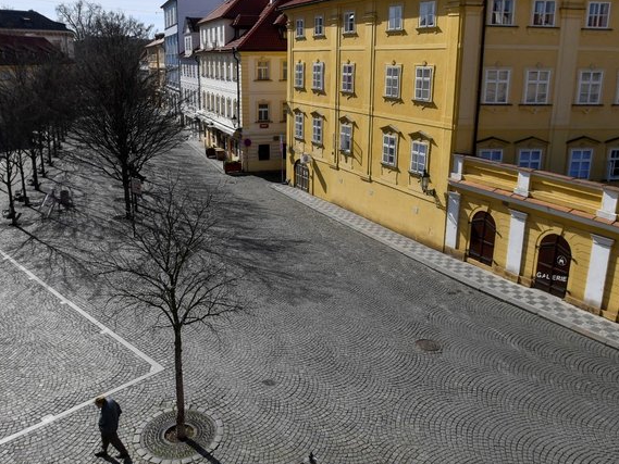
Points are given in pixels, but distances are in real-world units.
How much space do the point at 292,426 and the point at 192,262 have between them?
10286 millimetres

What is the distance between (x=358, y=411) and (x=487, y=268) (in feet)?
34.8

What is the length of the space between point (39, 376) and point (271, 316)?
20.9 ft

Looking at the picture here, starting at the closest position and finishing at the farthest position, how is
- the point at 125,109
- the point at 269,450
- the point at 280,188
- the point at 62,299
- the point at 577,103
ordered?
the point at 269,450 < the point at 62,299 < the point at 577,103 < the point at 125,109 < the point at 280,188

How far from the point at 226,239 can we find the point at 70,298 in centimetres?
757

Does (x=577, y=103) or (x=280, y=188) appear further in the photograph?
(x=280, y=188)

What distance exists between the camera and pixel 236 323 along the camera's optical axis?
16014 mm

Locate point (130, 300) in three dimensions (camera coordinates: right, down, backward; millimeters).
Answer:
(-5781, 2172, -17367)

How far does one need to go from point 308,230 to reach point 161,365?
12539 mm

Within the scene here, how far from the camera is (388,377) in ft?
44.2

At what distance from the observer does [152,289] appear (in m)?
18.0

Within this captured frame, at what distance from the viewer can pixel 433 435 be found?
37.5 ft

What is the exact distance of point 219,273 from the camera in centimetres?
1947

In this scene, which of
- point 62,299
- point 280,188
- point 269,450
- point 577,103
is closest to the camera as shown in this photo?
point 269,450

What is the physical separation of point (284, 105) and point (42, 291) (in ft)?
71.8

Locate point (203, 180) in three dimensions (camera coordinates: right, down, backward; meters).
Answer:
(-7.08, -3.48, -35.60)

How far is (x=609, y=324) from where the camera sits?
16.5 metres

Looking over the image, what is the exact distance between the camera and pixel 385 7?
901 inches

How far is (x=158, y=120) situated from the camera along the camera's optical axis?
31.3 meters

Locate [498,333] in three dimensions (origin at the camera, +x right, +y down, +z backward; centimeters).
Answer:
(553, 292, -1596)

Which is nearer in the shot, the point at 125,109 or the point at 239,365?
the point at 239,365

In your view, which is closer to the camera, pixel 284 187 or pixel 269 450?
pixel 269 450

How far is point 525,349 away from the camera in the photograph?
15059mm
